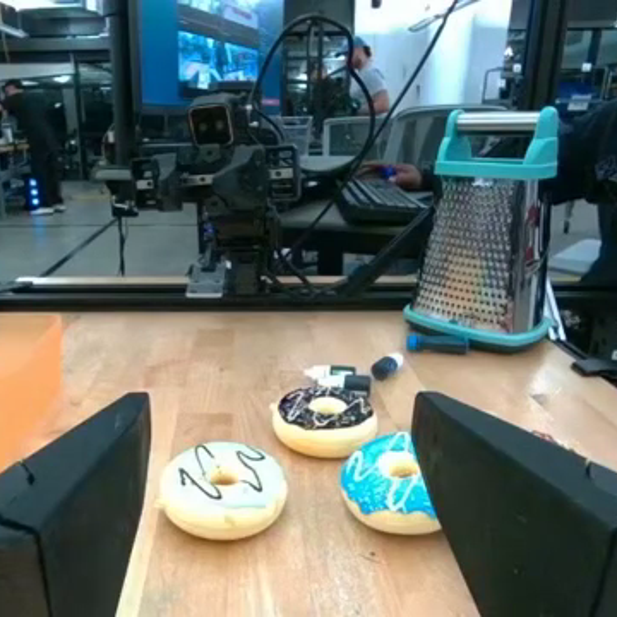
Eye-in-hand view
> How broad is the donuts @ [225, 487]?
Around 81 millimetres
